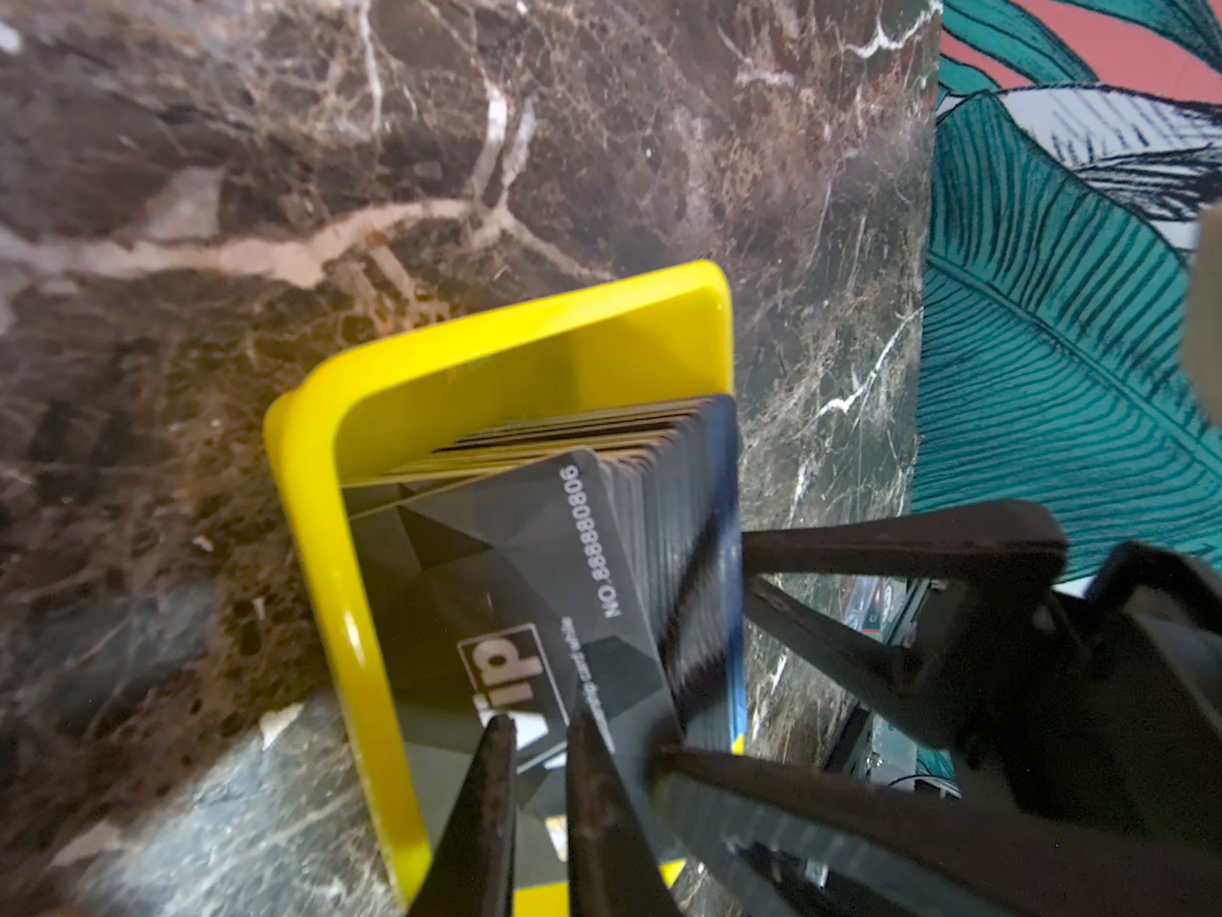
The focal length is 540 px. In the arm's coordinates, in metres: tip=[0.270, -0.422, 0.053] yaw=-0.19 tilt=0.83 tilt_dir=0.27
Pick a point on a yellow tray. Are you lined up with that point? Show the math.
Yellow tray: pixel (495, 348)
Where the gripper would land if lowered straight down: (478, 707)
Gap right in the picture ≈ -0.013 m (measured parallel to the ground, though from here the point appears right of the landing spot)
Gap up in the picture ≈ 0.064 m
Picture right, in the arm's axes = (cos(yaw), sin(yaw)) = (cos(-0.19), sin(-0.19)) = (0.982, -0.189)
Picture up, in the arm's axes = (-sin(yaw), cos(yaw)) = (0.189, 0.982)
Move = gap right × picture right + gap up × picture up = -0.013 × (0.982, -0.189) + 0.064 × (0.189, 0.982) = (-0.001, 0.065) m
New position = tip + move = (0.270, -0.422) + (-0.001, 0.065) = (0.269, -0.357) m
Length of the move = √((-0.001)² + 0.065²) = 0.065 m
Lined up (within 0.02 m)? 0.065 ≥ 0.02, so no
